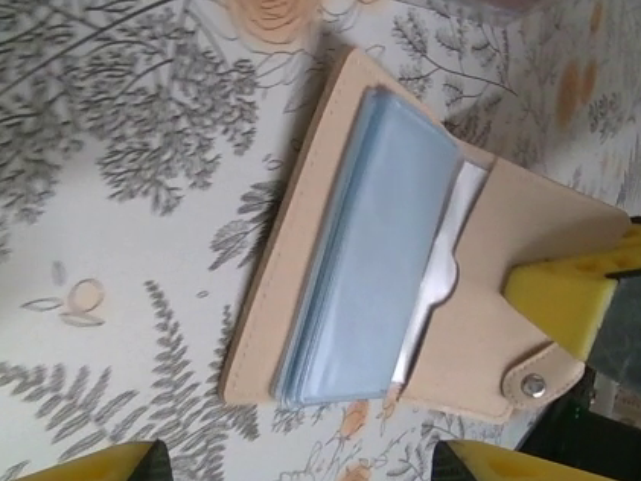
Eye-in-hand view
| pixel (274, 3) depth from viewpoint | 148 mm |
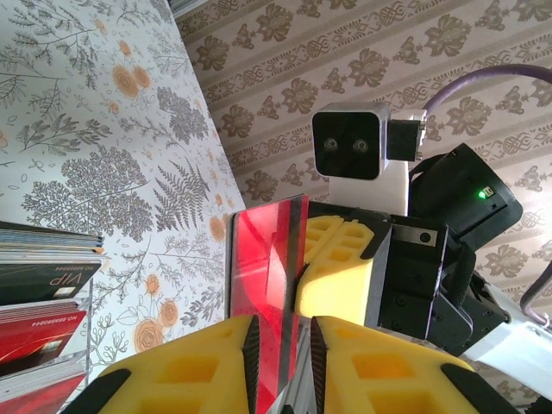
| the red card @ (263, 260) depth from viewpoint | 113 mm |
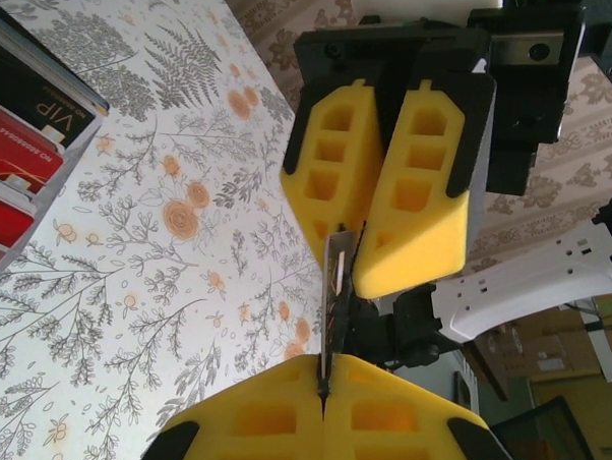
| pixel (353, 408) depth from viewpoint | 69 mm |
